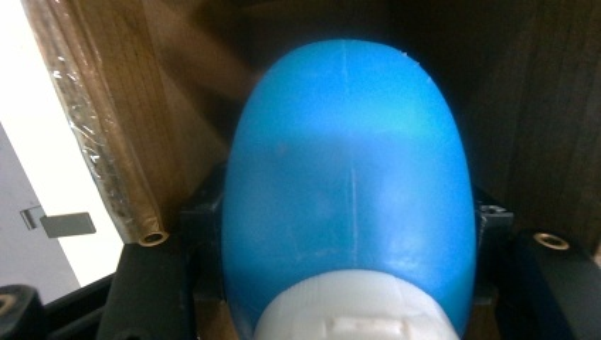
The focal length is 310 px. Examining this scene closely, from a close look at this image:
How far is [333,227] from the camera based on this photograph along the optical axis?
65 mm

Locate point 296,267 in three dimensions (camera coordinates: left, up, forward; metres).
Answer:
(0.001, -0.020, 0.065)

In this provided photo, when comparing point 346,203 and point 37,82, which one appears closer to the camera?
point 346,203

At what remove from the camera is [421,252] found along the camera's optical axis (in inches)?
2.57

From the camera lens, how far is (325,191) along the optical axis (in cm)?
6.7

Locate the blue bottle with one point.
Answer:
(347, 191)

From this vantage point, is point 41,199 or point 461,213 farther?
point 41,199

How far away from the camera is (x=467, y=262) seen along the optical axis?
0.071m

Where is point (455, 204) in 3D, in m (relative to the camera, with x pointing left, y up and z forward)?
(-0.036, -0.008, 0.072)

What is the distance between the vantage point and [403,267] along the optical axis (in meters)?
0.063

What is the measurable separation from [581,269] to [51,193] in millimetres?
339

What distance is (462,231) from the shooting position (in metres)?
0.071

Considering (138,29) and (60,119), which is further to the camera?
(60,119)

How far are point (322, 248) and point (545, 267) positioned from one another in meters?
0.046

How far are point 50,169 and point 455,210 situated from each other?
30.7 centimetres

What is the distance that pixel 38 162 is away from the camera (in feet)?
0.832

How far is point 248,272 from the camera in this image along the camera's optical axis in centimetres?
6.8
